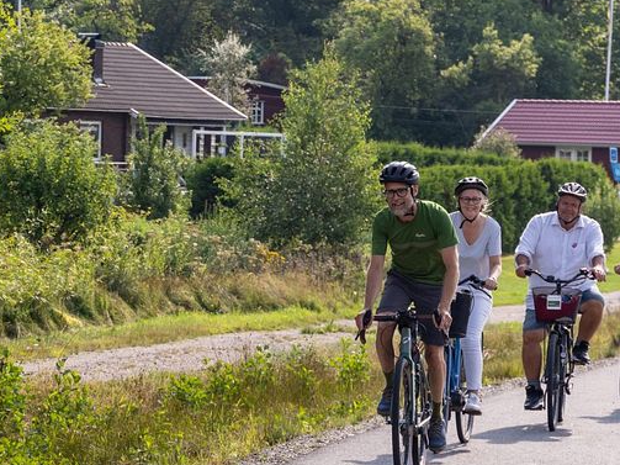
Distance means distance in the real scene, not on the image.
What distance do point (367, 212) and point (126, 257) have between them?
18.2ft

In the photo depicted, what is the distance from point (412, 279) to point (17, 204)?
49.9 ft

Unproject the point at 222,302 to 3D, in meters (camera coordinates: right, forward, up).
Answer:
(-1.29, 23.66, -1.04)

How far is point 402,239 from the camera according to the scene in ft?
31.9

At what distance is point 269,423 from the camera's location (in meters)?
11.6

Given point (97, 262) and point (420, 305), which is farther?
point (97, 262)

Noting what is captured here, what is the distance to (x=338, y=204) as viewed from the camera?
87.6ft

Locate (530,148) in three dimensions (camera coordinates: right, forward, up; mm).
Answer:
(9438, 68294, 3587)

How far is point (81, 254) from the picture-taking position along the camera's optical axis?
22.6 meters

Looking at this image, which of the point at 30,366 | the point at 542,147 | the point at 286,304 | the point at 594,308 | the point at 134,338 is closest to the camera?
the point at 594,308

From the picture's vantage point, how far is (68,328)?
2049 cm

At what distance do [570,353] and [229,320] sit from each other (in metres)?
10.8

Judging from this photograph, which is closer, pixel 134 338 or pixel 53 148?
pixel 134 338

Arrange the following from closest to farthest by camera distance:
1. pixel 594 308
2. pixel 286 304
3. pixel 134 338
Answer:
pixel 594 308 → pixel 134 338 → pixel 286 304

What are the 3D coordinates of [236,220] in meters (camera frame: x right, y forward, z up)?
(-1.28, 27.87, 0.21)

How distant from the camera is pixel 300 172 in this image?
87.8ft

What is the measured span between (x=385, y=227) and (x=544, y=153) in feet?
195

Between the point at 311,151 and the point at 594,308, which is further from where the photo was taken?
the point at 311,151

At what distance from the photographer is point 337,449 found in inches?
427

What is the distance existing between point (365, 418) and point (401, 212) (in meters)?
3.32

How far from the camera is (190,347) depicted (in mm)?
19163

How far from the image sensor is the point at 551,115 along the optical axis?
225ft

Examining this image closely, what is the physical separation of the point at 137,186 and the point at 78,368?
18.1m
